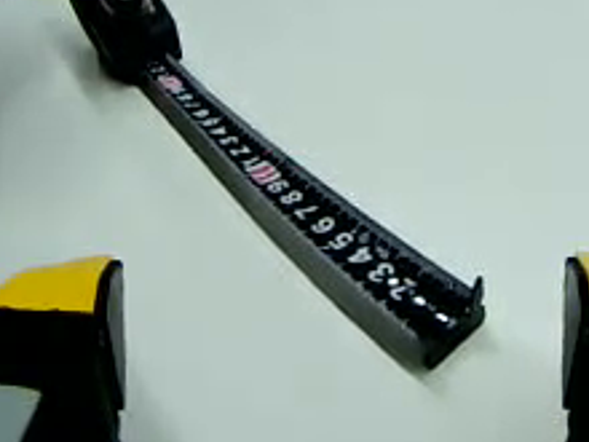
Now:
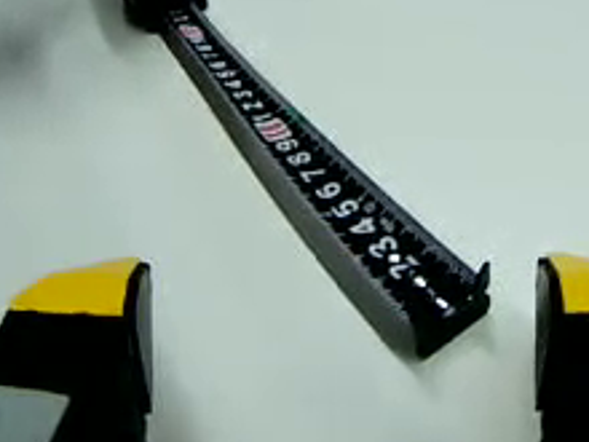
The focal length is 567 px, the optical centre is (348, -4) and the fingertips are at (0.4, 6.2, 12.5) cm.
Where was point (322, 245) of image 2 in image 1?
[323, 275]
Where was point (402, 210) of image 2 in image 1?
[396, 237]
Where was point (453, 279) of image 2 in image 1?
[449, 295]
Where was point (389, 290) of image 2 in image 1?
[393, 311]
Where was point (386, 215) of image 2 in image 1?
[381, 243]
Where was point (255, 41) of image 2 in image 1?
[233, 87]
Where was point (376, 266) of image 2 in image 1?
[377, 290]
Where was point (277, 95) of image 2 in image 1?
[262, 139]
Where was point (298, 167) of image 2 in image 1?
[291, 206]
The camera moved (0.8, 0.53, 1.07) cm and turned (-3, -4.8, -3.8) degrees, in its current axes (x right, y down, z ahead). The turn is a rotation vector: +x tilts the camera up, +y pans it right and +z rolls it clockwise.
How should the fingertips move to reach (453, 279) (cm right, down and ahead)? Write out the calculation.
Match in image 1: (449, 295)
Lens distortion: significant, but it mostly cancels in the depth
With the camera's turn undone = (449, 295) rotated by (3, 4.8, 3.8) degrees = (476, 270)
Shift in x = 476 − 453 = 23 px
Pixels from centre = 476 − 348 = 128 px
Depth = (focal length × move right − pixels from centre × move ahead) / shift = (567 × 0.8 − 128 × 1.07) / 23 = (453.6 − 136.96) / 23 = 316.64 / 23 = 13.8 cm
Right of the camera ≈ 2.8 cm
Down from the camera ≈ 7.6 cm
From the fingertips = (right, down, depth) − fingertips = (2.8, 7.6, 13.8) − (0.4, 6.2, 12.5) = (2.4, 1.4, 1.3) cm
If I closed now, would that point be between the fingertips? maybe
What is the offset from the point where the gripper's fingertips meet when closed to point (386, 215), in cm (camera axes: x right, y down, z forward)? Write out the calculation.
Match in image 1: (381, 243)
Lens distortion: significant, but it mostly cancels in the depth
With the camera's turn undone = (381, 243) rotated by (3, 4.8, 3.8) degrees = (412, 213)
Shift in x = 412 − 386 = 26 px
Pixels from centre = 412 − 348 = 64 px
Depth = (focal length × move right − pixels from centre × move ahead) / shift = (567 × 0.8 − 64 × 1.07) / 26 = (453.6 − 68.48) / 26 = 385.12 / 26 = 14.8 cm
Right of the camera ≈ 1.1 cm
Down from the camera ≈ 6.0 cm
From the fingertips = (right, down, depth) − fingertips = (1.1, 6.0, 14.8) − (0.4, 6.2, 12.5) = (0.7, -0.2, 2.3) cm
If I closed now, would that point be between the fingertips? no
